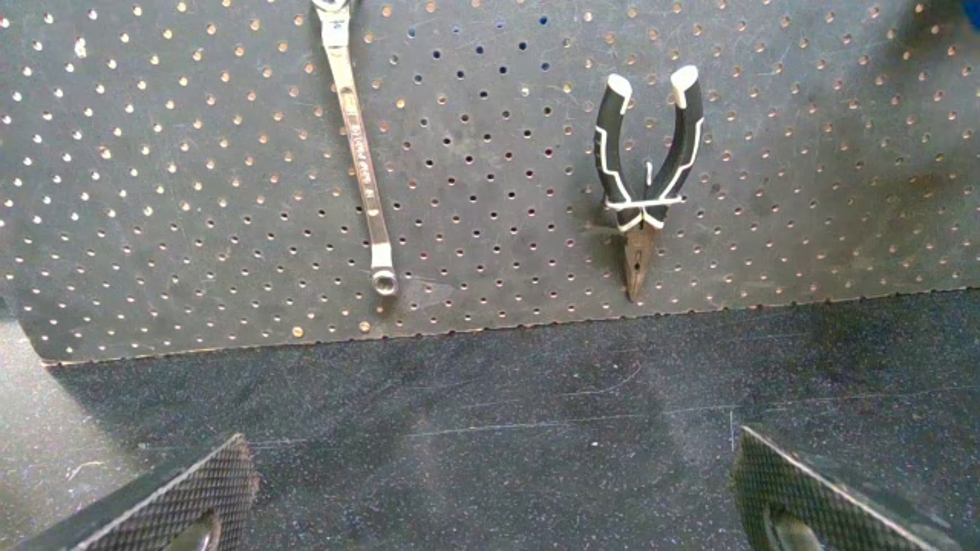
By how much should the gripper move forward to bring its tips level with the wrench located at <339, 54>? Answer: 9.4in
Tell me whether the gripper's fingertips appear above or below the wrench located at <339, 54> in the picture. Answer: Below
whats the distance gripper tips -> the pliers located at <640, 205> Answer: 9.9in
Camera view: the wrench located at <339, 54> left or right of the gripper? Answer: Left
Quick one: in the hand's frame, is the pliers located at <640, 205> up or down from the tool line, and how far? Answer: 1.0in down
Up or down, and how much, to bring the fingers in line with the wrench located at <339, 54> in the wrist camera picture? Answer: 2.4in up
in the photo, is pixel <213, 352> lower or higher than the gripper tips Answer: Higher
